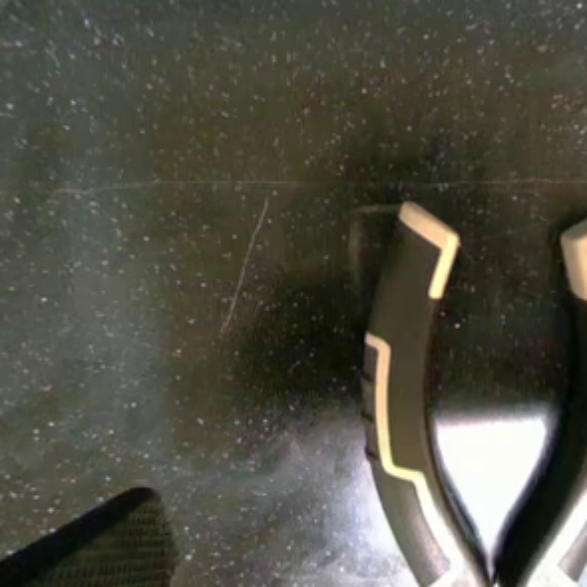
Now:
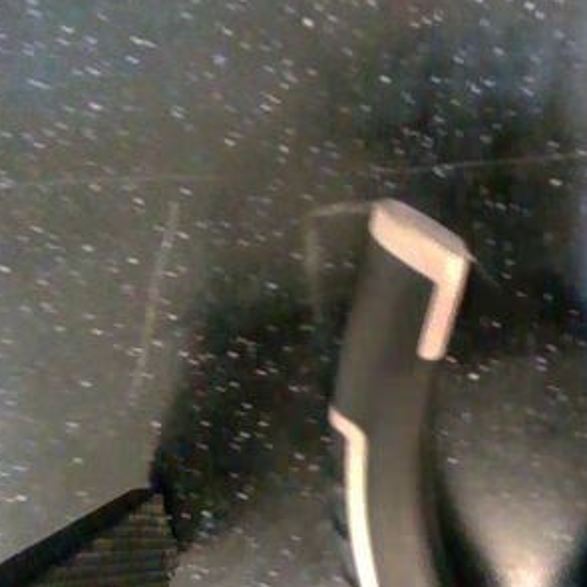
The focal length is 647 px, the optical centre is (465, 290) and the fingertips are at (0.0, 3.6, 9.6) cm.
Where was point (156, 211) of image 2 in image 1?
[253, 205]
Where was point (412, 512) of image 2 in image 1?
[418, 405]
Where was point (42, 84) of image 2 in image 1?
[190, 120]
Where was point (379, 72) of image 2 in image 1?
[406, 124]
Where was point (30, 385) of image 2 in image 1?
[152, 320]
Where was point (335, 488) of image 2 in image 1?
[364, 391]
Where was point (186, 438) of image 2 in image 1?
[256, 364]
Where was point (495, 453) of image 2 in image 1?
[470, 382]
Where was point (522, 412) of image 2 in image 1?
[489, 353]
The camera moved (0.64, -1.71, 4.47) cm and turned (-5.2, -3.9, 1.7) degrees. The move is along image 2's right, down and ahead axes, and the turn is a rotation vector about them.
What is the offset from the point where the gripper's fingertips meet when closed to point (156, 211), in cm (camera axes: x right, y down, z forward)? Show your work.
Same point in image 1: (253, 205)
Lens distortion: small
Corrected for the turn = (253, 205) rotated by (5.2, 3.9, -1.7) degrees = (295, 152)
Shift in x = 295 - 156 = 139 px
Pixels from centre = 295 - 465 = -170 px
Depth = (focal length × move right - pixels from centre × move ahead) / shift = (647 × 0.64 - (-170) × 4.47) / 139 = (414.08 - (-759.9)) / 139 = 1173.98 / 139 = 8.4 cm
Right of the camera = (x - centre x) × depth / focal length = (156 - 465) × 8.4 / 647 = -4.0 cm
Down from the camera = (y - centre y) × depth / focal length = (211 - 290) × 8.4 / 647 = -1.0 cm
From the fingertips = (right, down, depth) - fingertips = (-4.0, -1.0, 8.4) - (0.0, 3.6, 9.6) = (-4.0, -4.6, -1.2) cm
Between the fingers? no
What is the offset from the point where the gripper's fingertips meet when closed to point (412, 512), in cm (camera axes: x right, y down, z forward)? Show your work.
Same point in image 1: (418, 405)
Lens distortion: small
Corrected for the turn = (418, 405) rotated by (5.2, 3.9, -1.7) degrees = (465, 346)
Shift in y = 346 - 512 = -166 px
Pixels from centre = 346 - 290 = 56 px
Depth = (focal length × move down - pixels from centre × move ahead) / shift = (647 × (-1.71) - 56 × 4.47) / (-166) = (-1106.37 - 250.32) / (-166) = -1356.69 / (-166) = 8.2 cm
Right of the camera = (x - centre x) × depth / focal length = (412 - 465) × 8.2 / 647 = -0.7 cm
Down from the camera = (y - centre y) × depth / focal length = (512 - 290) × 8.2 / 647 = 2.8 cm
From the fingertips = (right, down, depth) - fingertips = (-0.7, 2.8, 8.2) - (0.0, 3.6, 9.6) = (-0.7, -0.8, -1.4) cm
Between the fingers? maybe
